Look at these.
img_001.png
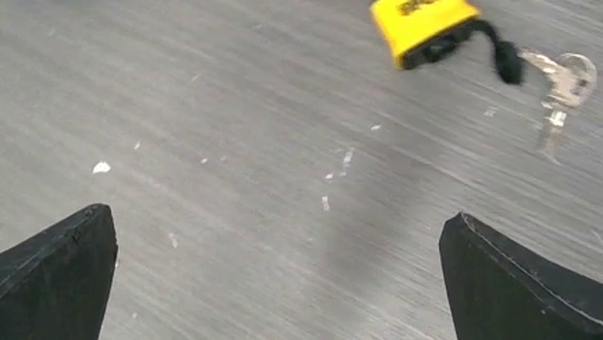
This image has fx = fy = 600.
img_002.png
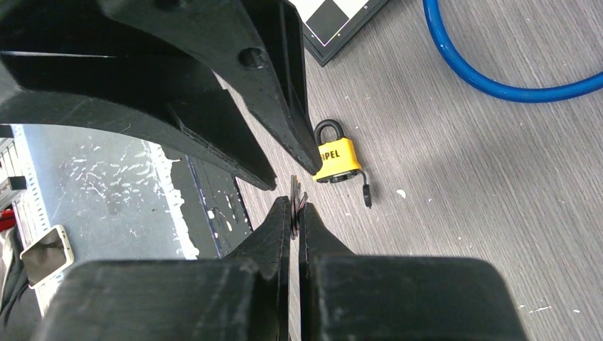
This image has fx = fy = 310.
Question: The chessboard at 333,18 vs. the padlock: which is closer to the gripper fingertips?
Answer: The padlock.

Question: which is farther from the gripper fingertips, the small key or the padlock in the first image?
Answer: The small key.

